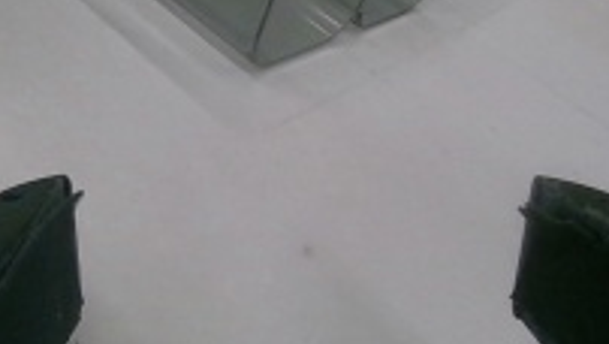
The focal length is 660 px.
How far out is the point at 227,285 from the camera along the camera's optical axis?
15.0cm

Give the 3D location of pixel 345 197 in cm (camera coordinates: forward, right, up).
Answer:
(18.7, 1.1, -0.7)

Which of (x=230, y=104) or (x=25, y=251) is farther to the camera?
(x=230, y=104)

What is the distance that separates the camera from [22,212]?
0.08m

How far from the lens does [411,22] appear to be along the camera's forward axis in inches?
11.06

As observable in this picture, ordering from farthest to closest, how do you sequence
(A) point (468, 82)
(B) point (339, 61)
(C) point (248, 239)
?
(A) point (468, 82) → (B) point (339, 61) → (C) point (248, 239)

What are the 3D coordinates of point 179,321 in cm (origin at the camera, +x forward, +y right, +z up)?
(13.8, -2.7, -3.2)

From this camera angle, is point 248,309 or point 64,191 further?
point 248,309

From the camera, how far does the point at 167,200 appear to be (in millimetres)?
162

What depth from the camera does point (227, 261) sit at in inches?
6.10

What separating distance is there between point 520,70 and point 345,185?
128 millimetres

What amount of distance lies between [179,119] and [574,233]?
0.12 metres

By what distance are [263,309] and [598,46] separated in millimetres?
253

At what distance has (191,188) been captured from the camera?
0.552 feet

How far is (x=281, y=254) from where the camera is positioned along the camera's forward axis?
16.3 cm

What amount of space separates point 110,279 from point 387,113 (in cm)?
11.9

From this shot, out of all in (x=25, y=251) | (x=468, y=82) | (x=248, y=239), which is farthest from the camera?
(x=468, y=82)

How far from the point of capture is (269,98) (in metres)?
0.21

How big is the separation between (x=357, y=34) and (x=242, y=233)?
0.398 feet

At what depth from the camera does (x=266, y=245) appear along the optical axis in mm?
163

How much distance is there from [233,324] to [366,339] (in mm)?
32

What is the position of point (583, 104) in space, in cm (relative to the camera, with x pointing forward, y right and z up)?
(28.1, 11.3, 2.8)

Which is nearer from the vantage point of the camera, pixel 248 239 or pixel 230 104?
pixel 248 239
